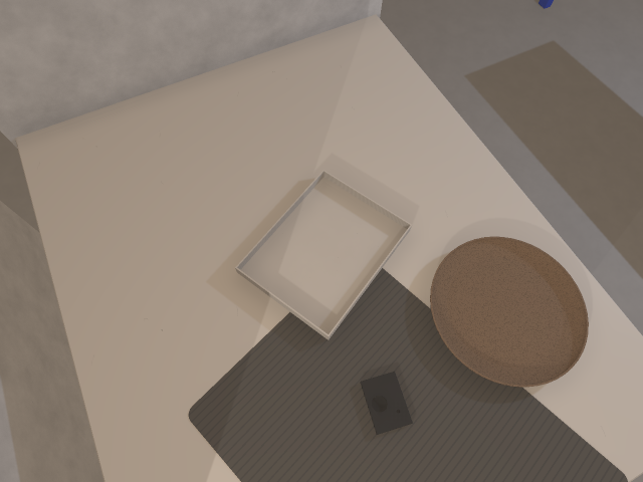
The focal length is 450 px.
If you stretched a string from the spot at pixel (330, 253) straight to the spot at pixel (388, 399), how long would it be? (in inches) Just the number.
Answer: 9.6
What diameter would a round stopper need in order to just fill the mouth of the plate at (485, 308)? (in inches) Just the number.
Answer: 9.2
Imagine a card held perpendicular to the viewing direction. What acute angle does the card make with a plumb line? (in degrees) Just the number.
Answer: 64
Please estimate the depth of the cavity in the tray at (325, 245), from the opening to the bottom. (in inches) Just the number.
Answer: 0.7
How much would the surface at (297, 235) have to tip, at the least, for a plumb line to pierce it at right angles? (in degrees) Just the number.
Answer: 0
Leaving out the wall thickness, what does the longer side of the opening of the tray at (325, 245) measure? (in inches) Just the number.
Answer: 9.1
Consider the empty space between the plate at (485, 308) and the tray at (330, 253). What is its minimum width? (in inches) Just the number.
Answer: 2.9
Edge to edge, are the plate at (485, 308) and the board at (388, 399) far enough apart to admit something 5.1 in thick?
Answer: no
